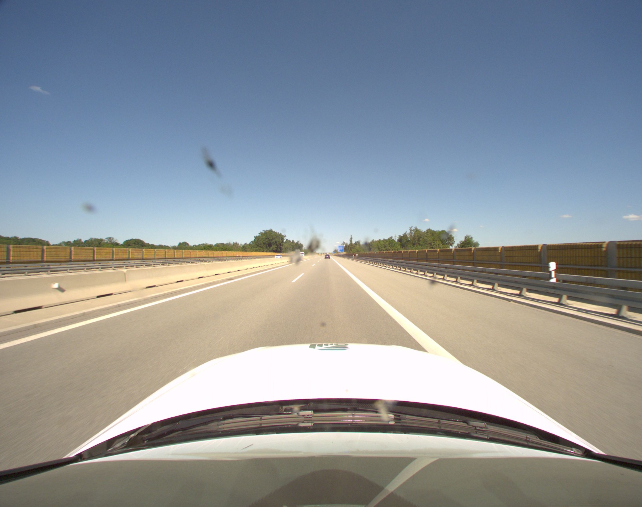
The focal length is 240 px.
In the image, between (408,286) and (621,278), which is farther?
(408,286)

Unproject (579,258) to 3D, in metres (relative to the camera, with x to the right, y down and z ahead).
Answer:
(7.75, 0.21, 7.32)

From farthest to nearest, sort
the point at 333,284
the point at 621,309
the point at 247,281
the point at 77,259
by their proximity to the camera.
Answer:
the point at 77,259 > the point at 247,281 > the point at 333,284 > the point at 621,309

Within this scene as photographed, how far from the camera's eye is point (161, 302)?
795 centimetres

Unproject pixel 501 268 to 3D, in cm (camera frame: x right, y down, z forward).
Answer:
(659, 63, 898)

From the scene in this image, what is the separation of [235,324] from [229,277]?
10933 millimetres

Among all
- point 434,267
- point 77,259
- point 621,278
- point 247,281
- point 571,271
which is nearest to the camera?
point 621,278

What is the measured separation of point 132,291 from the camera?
9083 millimetres

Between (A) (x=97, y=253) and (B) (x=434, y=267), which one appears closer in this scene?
(B) (x=434, y=267)

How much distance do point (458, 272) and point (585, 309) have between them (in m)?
5.70

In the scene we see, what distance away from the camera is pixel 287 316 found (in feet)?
19.3

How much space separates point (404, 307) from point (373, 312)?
3.59 feet

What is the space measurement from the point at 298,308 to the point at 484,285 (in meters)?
8.47

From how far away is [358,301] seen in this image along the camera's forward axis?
763cm

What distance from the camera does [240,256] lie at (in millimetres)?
61375

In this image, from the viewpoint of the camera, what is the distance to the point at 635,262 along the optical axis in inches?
237

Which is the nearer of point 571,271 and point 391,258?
point 571,271

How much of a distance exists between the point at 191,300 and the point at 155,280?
3.74 m

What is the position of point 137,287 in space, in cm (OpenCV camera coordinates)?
(-732, 135, 933)

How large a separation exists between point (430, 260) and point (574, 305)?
1176 centimetres

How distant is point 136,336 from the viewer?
15.0ft

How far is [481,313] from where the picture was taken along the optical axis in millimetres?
5910

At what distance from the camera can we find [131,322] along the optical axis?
18.1 ft
